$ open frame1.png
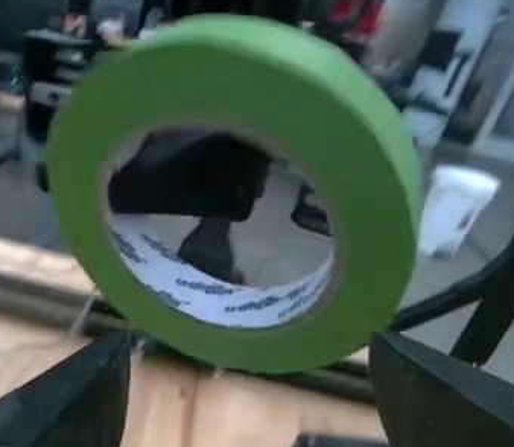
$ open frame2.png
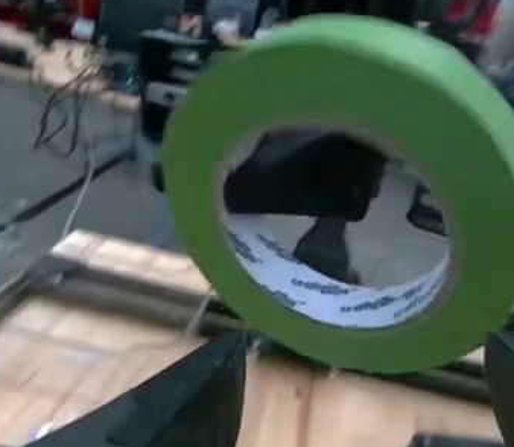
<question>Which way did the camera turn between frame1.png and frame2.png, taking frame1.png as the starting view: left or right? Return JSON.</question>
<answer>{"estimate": "left"}</answer>
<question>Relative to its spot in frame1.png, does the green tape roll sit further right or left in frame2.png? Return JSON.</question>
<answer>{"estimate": "right"}</answer>
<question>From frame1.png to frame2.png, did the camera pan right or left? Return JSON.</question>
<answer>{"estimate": "left"}</answer>
